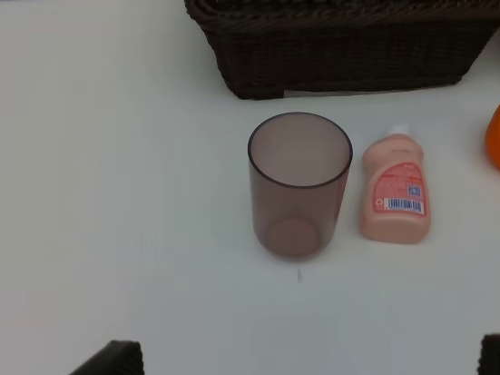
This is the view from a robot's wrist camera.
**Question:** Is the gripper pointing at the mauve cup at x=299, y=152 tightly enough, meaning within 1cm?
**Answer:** Nope

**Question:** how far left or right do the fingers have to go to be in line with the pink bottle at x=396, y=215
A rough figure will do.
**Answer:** Roughly 7cm right.

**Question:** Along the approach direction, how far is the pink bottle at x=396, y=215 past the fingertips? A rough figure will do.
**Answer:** Looks like 28cm.

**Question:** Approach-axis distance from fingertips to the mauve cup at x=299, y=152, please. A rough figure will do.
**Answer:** The mauve cup at x=299, y=152: 26cm.

